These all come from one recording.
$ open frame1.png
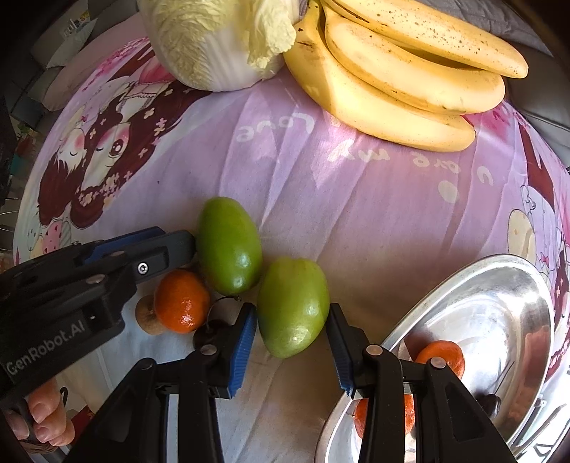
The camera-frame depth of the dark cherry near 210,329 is 0.115 m.
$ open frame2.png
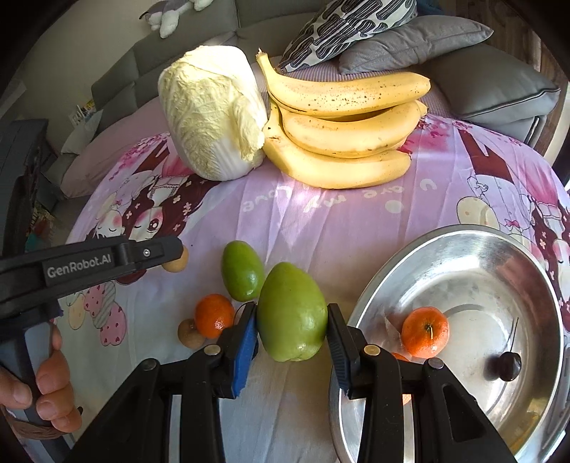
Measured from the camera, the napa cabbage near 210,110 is 0.153 m away.
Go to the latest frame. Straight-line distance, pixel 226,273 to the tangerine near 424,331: 0.155 m.
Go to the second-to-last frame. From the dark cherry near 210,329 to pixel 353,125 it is 0.162 m.
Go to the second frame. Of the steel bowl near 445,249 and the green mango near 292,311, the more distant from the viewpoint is the steel bowl.
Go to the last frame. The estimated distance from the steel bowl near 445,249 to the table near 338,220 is 0.102 m.
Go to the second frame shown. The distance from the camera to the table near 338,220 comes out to 0.201 m.
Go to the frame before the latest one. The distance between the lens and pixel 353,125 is 0.130 m.
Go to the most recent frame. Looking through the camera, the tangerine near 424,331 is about 0.117 m away.
